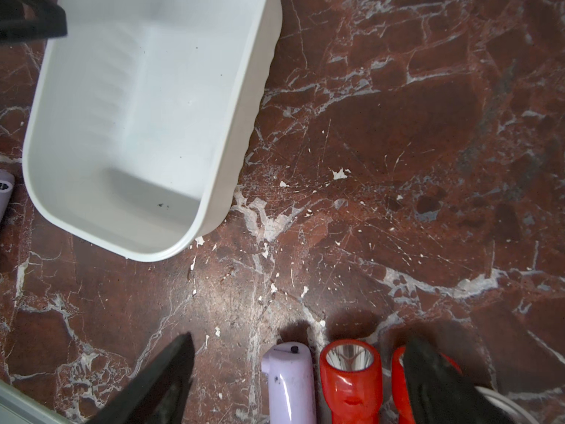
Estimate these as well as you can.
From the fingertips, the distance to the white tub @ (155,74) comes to 11 inches.
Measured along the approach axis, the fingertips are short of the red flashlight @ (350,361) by 2 inches.
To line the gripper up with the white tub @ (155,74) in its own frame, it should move 6 inches to the left and 3 inches up.
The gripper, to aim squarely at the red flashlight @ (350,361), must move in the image down.
